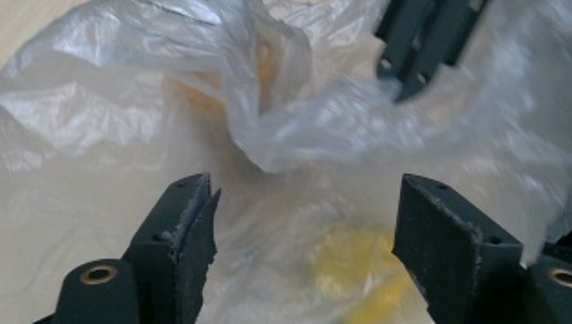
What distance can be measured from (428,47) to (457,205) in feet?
0.201

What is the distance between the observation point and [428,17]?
12.5 cm

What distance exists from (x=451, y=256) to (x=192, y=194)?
0.190 feet

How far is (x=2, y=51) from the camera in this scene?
0.392m

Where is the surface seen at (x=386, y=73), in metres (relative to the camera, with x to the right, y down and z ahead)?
(0.034, -0.030, 0.135)

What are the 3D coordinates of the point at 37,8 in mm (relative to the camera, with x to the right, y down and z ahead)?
(-273, -169, 426)

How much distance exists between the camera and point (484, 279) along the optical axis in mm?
72

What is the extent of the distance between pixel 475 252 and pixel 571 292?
0.58 inches

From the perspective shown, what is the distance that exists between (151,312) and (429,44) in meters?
0.109

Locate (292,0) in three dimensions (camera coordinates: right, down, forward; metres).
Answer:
(0.006, -0.169, 0.421)

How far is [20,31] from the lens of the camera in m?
0.407

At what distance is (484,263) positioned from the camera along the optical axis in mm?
71

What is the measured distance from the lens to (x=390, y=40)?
12.9cm

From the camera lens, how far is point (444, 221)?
0.269 feet

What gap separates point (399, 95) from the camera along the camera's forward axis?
0.137 metres

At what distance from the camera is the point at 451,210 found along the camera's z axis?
82 millimetres
